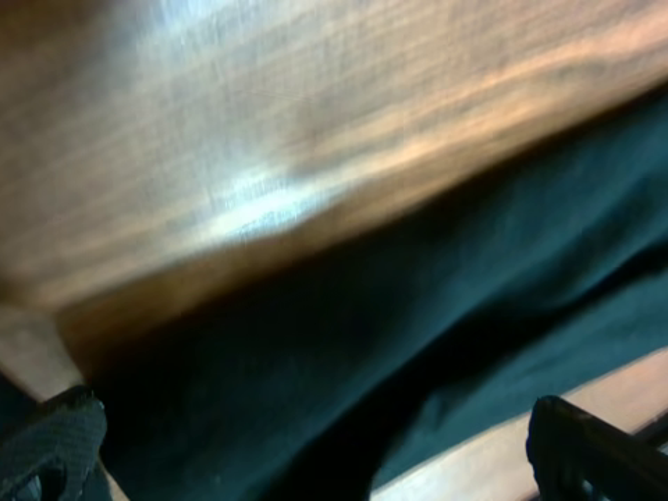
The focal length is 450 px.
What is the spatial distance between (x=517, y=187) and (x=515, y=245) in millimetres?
19

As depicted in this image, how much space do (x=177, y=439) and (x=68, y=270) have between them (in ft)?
0.186

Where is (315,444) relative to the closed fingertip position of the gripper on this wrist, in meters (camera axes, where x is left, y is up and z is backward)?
(0.002, -0.039, -0.075)

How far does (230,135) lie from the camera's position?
0.097 meters

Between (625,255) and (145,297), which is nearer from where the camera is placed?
(145,297)

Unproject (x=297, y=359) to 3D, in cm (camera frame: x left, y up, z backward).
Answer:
(1.1, -3.2, -13.1)

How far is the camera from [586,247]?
16.8 cm

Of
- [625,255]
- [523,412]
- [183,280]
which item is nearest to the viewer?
[183,280]

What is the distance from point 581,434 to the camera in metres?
0.079

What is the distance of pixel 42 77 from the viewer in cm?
7.6

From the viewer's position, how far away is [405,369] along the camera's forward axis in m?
0.175

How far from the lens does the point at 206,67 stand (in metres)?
0.088

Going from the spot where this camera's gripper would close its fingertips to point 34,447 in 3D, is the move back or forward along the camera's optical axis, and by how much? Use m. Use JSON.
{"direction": "back", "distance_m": 0.024}

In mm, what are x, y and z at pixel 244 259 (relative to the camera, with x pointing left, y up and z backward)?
(23, -2, -117)

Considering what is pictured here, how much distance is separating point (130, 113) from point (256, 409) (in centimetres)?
8.6

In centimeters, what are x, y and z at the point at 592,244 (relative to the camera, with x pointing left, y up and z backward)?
(-9.4, 0.2, -16.9)

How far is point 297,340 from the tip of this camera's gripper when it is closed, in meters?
0.037

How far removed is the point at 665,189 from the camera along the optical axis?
17.0 cm

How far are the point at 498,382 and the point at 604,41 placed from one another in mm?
131

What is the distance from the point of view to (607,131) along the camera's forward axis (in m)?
0.147

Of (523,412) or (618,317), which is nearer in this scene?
(618,317)

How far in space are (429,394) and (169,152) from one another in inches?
5.41

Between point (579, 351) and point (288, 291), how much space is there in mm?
164

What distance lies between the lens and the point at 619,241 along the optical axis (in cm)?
17.1

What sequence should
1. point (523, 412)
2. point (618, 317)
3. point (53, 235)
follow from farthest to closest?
1. point (523, 412)
2. point (618, 317)
3. point (53, 235)

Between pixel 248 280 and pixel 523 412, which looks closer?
pixel 248 280

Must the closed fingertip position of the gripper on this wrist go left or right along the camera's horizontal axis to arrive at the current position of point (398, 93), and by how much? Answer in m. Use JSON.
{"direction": "right", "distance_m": 0.020}
